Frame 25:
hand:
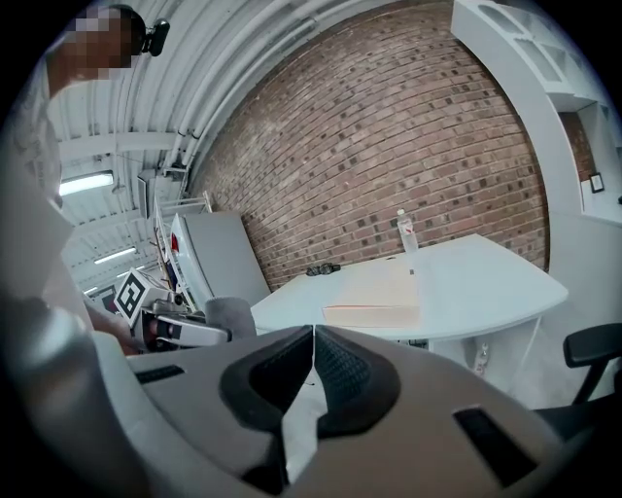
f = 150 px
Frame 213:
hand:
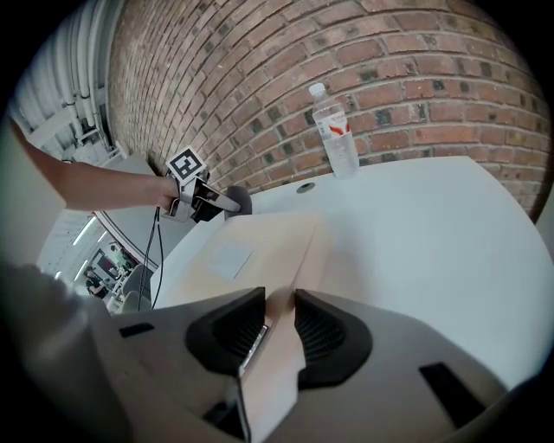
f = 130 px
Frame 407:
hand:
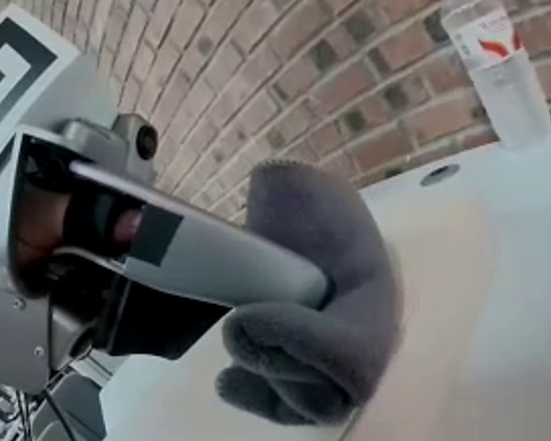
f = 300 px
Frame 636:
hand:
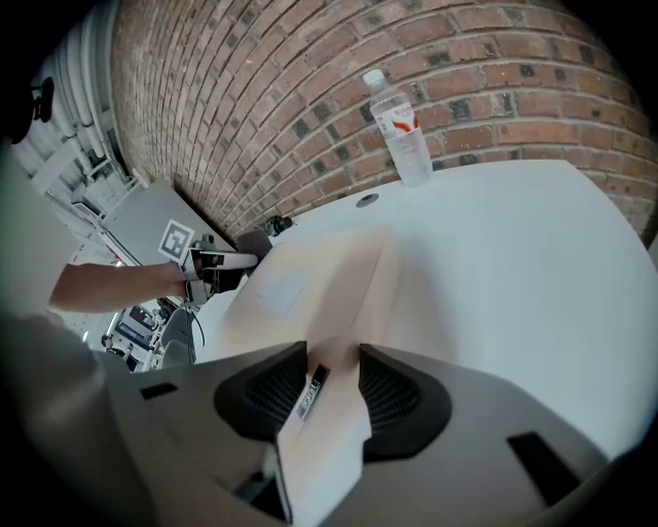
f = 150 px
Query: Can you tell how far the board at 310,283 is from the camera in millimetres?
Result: The range from the camera to the board at 310,283 is 138 mm.
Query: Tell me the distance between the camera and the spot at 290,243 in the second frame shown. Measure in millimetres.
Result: Along the camera's viewing axis, the spot at 290,243 in the second frame shown is 138 mm out.
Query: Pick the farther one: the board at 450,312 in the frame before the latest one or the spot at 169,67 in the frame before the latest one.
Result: Of the board at 450,312 in the frame before the latest one and the spot at 169,67 in the frame before the latest one, the one with the larger depth is the spot at 169,67 in the frame before the latest one.
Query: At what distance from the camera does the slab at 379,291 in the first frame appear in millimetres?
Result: The slab at 379,291 in the first frame is at a depth of 486 mm.
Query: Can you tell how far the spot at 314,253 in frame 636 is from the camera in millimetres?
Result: The spot at 314,253 in frame 636 appears at a camera distance of 154 mm.
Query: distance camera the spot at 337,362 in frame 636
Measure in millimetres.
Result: As far as I can tell, the spot at 337,362 in frame 636 is 103 mm from the camera.
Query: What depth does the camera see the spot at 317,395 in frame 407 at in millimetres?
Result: The image puts the spot at 317,395 in frame 407 at a depth of 99 mm.
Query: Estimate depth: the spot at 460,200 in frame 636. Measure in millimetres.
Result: From where the picture was taken, the spot at 460,200 in frame 636 is about 191 mm away.
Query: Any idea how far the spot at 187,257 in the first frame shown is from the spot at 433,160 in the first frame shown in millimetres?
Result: A string stretched from the spot at 187,257 in the first frame shown to the spot at 433,160 in the first frame shown would measure 1650 mm.
